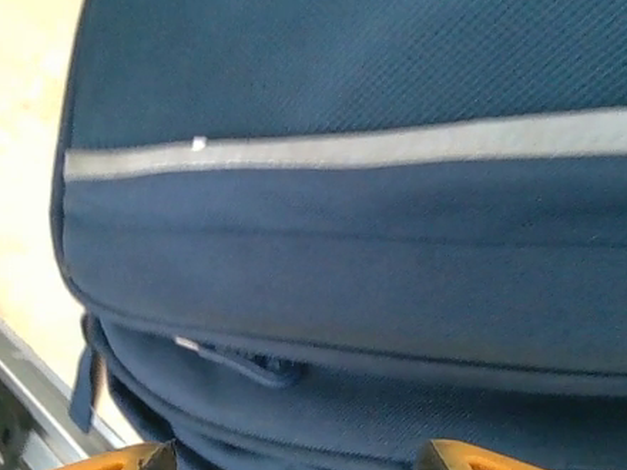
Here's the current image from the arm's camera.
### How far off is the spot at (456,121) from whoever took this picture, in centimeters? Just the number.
14

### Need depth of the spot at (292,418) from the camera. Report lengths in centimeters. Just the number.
16

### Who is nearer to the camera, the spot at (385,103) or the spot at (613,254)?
spot at (613,254)

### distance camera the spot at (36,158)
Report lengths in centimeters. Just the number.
38

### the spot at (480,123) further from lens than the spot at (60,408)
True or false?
false

